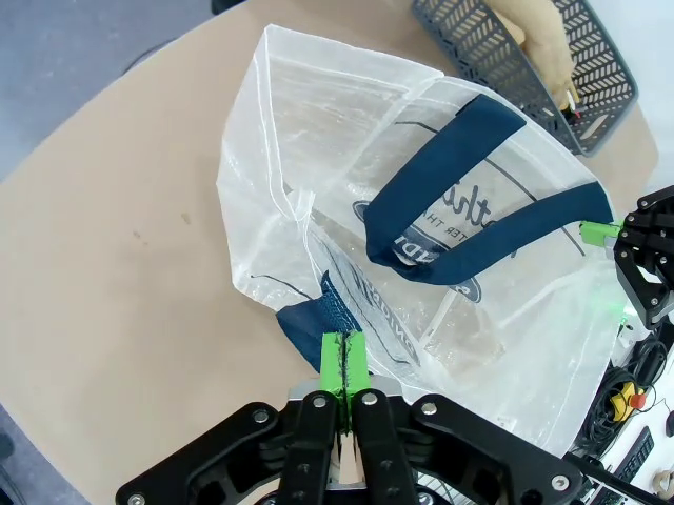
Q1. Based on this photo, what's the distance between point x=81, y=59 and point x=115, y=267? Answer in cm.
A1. 125.8 centimetres

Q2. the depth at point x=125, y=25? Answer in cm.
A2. 110.5 centimetres

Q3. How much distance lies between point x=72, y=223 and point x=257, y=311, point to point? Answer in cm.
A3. 24.0 centimetres

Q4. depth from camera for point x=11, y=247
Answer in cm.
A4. 33.8 centimetres

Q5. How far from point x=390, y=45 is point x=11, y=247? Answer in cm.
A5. 53.6 centimetres

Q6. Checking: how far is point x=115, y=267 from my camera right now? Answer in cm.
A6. 37.4 centimetres

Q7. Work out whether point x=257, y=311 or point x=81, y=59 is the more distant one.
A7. Point x=81, y=59

